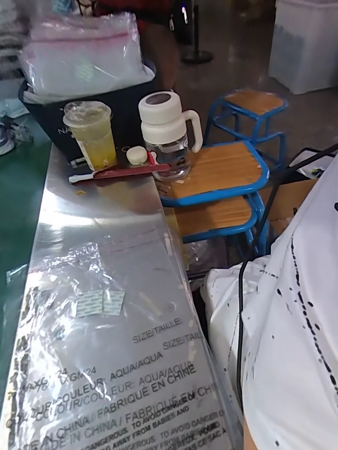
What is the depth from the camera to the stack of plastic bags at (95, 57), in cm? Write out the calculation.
Opposite edges: (20, 64), (140, 43)
Actual span parallel to the image plane: about 33.6 cm
Span in the image = sqrt((140 - 20)^2 + (64 - 43)^2) = 122 px
Focal length: about 250 px
Depth = focal length * actual span / span in the image = 250 * 33.6 / 122 = 68.9 cm
